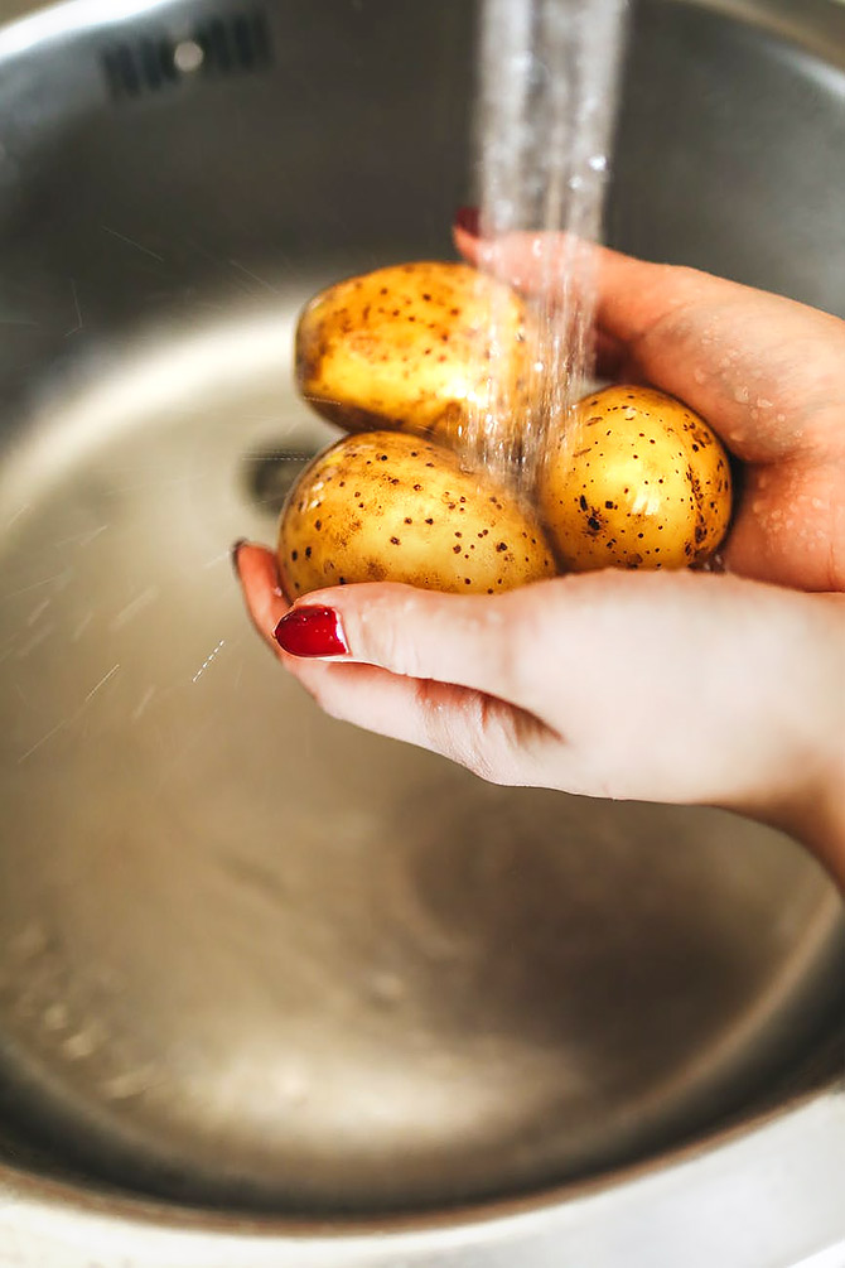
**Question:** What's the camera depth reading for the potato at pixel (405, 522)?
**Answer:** ~12.0 in

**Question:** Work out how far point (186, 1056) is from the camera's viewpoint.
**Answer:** ~14.3 in

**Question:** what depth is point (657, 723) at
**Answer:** ~11.0 in

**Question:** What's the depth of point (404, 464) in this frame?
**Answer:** ~12.4 in

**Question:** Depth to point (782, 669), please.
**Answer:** ~10.8 in

